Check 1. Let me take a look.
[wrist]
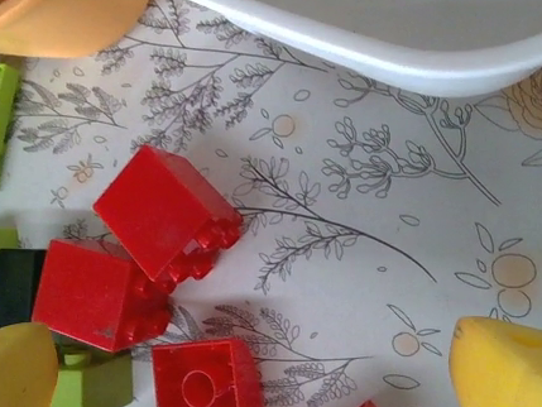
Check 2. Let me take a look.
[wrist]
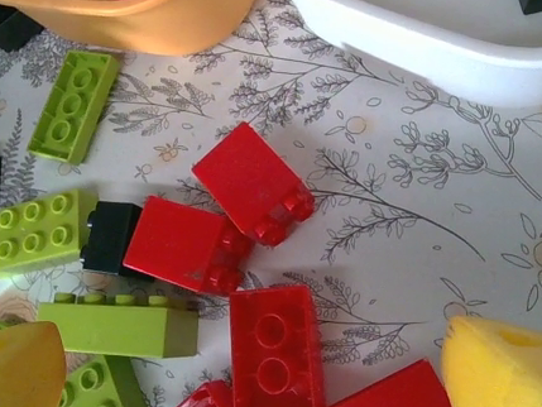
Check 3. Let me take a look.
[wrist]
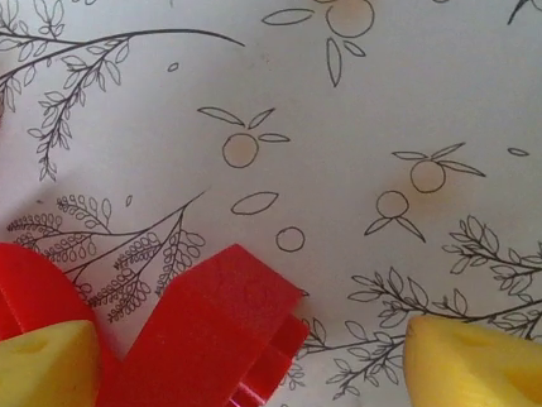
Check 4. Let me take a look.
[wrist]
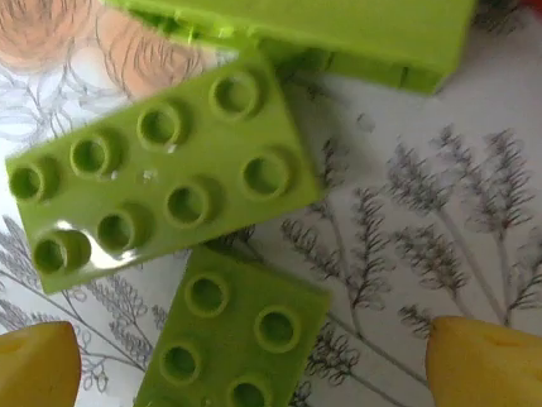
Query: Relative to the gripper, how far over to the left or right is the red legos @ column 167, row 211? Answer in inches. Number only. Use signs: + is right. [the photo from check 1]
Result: -1.1
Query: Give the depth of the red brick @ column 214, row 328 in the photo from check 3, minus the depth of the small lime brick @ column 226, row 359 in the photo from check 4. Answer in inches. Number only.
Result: -0.8
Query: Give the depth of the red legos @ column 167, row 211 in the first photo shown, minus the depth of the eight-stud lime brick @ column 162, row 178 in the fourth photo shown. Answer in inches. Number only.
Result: 2.8
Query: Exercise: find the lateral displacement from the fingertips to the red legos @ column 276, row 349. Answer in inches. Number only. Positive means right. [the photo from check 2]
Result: 0.4
